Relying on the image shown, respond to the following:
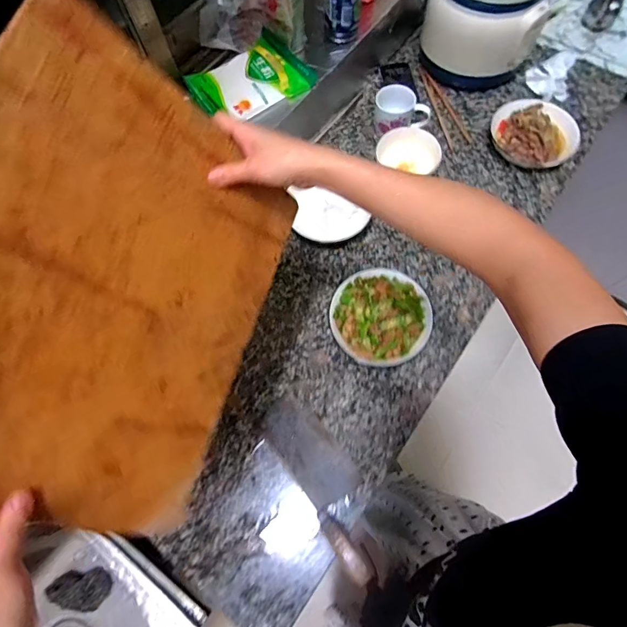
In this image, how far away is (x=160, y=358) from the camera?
37.4 cm

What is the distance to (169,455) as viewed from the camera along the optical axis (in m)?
0.392

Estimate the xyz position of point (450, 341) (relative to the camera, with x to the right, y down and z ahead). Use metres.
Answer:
(0.237, 0.049, 0.668)

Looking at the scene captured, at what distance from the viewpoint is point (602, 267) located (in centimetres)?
137.5

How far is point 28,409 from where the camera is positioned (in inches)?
11.82

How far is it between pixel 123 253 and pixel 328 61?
2.201ft

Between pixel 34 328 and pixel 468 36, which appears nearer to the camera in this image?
pixel 34 328

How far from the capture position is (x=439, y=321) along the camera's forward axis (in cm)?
68.2

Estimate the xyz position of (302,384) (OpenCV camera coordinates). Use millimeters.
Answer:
(-19, 120, 657)

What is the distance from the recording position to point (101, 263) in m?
0.324

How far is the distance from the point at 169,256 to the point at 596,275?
1578 millimetres

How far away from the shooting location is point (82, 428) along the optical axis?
1.079ft

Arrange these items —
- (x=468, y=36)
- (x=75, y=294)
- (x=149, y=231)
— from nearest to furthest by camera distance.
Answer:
(x=75, y=294) < (x=149, y=231) < (x=468, y=36)

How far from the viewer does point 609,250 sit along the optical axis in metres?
1.312

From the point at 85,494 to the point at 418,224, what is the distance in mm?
373

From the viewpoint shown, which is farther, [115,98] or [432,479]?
[432,479]

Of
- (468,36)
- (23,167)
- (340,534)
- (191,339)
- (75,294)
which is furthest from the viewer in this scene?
(468,36)

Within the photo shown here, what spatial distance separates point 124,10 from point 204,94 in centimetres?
16.3

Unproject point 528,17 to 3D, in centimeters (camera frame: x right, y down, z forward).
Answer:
(41.0, -56.5, 72.5)

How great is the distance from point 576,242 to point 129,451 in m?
1.569

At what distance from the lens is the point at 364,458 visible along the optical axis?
2.003ft

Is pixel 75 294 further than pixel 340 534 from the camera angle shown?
No

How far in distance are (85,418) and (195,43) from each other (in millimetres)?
718
